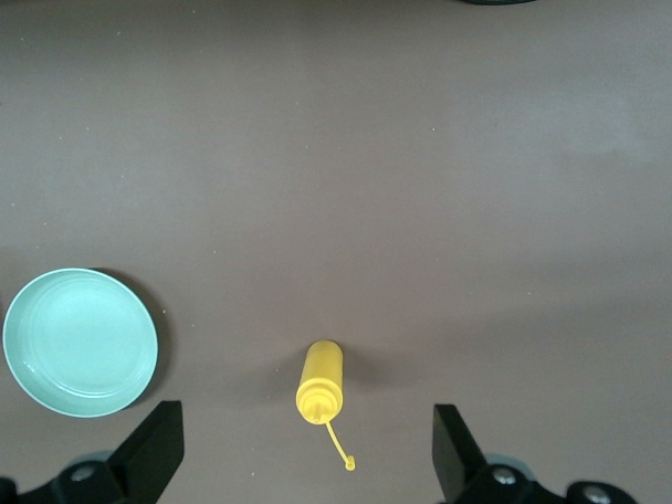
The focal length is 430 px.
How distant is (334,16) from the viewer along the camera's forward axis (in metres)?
0.521

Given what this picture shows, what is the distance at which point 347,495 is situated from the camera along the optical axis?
59.1 cm

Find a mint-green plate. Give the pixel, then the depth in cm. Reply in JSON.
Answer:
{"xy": [81, 342], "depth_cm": 56.7}

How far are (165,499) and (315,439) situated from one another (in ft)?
0.761

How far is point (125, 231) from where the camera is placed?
0.554m

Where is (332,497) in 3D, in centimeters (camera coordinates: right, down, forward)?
(-0.5, 34.6, 59.2)

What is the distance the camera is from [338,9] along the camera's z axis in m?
0.520

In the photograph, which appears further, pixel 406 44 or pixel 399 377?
pixel 399 377

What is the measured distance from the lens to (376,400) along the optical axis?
0.575 m

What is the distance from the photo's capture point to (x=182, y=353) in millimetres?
571

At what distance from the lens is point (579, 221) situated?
1.786 feet

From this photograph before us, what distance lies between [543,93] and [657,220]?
22.2 centimetres

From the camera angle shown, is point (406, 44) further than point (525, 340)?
No

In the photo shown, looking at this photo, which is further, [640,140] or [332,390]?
[640,140]

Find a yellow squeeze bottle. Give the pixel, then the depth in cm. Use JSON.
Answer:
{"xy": [321, 379], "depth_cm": 43.5}

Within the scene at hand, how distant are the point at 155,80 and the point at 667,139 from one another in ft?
2.117

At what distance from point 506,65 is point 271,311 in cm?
42.8

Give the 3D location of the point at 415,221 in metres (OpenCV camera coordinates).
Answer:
(0.101, -0.039, 0.547)

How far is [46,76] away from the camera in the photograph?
1.751 feet
